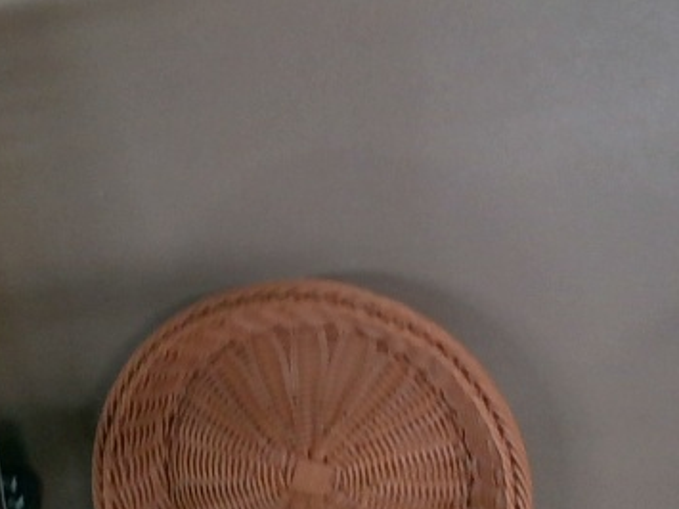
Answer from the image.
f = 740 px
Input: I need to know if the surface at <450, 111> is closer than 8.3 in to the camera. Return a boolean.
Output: False
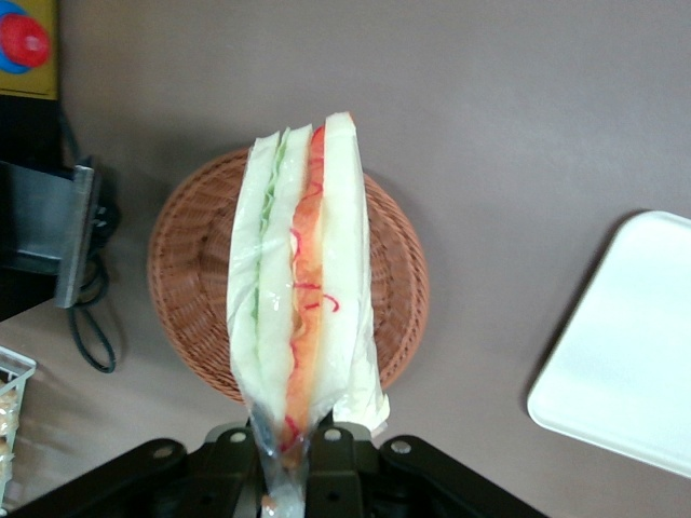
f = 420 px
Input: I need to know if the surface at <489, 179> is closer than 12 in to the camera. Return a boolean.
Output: False
